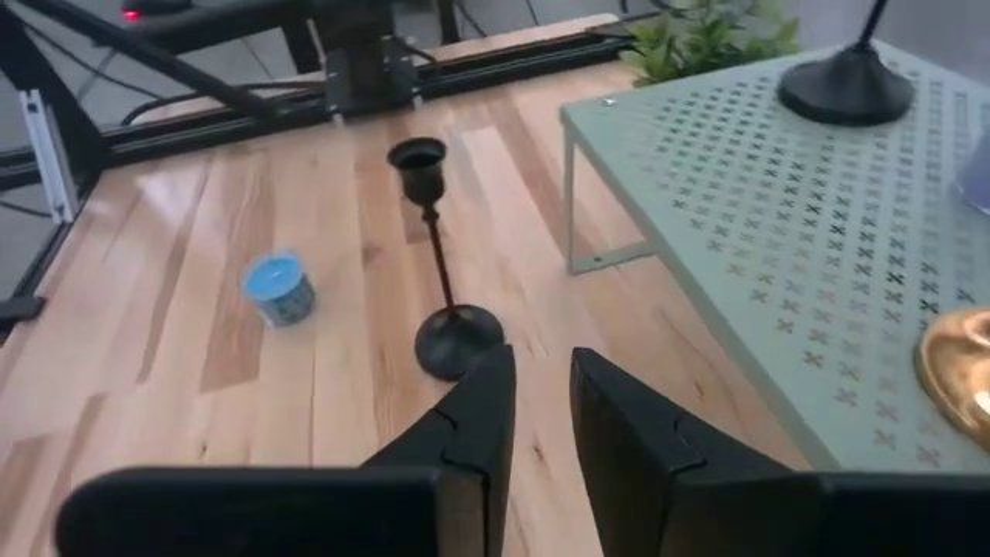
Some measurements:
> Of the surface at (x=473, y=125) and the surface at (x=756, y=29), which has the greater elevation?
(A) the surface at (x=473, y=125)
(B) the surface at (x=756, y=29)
(B) the surface at (x=756, y=29)
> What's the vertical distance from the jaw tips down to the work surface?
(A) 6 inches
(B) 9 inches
(B) 9 inches
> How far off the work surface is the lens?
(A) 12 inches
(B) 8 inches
(A) 12 inches
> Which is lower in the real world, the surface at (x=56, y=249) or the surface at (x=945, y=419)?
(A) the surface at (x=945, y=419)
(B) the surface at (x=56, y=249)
(B) the surface at (x=56, y=249)
